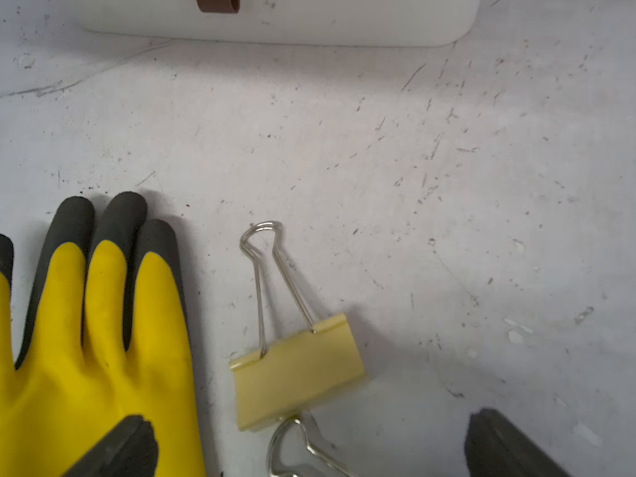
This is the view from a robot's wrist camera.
How much farther forward along the approach axis is the glove at (69,355) than the fingertips? Use cm.
4.9
Which direction, left or right, aligns the end effector with the glove at (69,355)?
left
